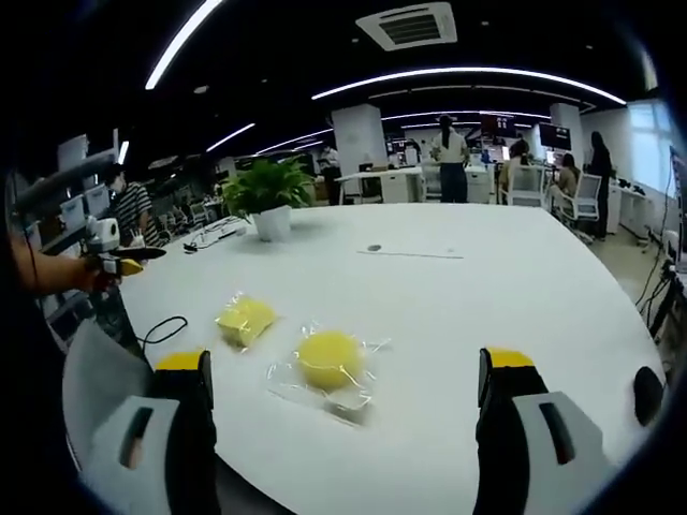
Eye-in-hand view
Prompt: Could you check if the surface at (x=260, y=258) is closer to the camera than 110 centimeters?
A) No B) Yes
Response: B

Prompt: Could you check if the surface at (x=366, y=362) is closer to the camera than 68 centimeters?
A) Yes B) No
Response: A

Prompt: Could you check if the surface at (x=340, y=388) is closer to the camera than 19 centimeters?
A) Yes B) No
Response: B

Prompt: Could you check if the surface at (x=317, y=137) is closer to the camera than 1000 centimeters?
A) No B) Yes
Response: B

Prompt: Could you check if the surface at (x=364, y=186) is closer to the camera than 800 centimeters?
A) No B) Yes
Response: B

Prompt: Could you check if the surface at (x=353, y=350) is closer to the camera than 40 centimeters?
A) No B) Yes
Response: B

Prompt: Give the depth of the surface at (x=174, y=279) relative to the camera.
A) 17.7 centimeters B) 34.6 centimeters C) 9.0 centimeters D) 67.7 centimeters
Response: D

